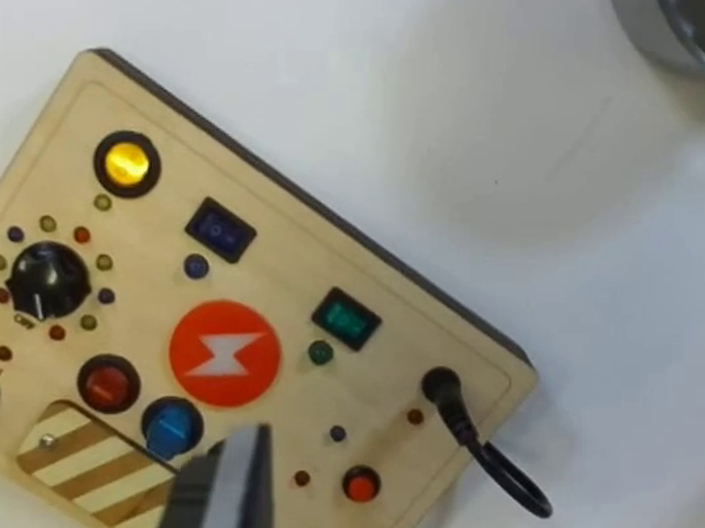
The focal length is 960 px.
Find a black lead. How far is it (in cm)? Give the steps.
Position in the image: (475, 439)
Opposite edges: (428, 371), (537, 517)
Span in the image = √((537 - 428)² + (517 - 371)²) = 182 px
True span ≈ 6.2 cm
Depth = focal length · true span / span in the image = 960 · 6.2 / 182 = 32.7 cm
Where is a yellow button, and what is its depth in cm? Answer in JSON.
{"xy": [129, 165], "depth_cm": 32.1}
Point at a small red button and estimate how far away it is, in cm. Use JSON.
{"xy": [361, 485], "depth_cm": 34.9}
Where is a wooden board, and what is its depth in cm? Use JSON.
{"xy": [287, 277], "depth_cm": 33.4}
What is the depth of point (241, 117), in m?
0.34
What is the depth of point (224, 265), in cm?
33.3
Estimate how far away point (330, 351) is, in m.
0.34
